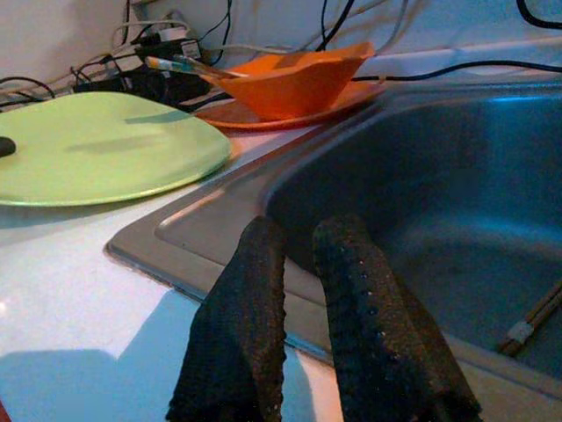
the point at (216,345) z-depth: 2.4 in
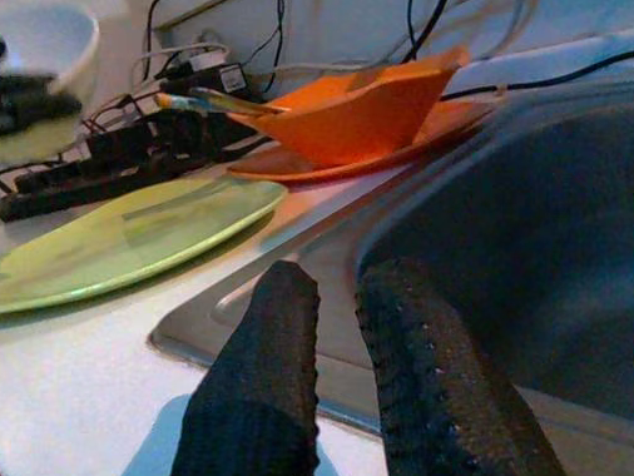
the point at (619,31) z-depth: 17.9 in
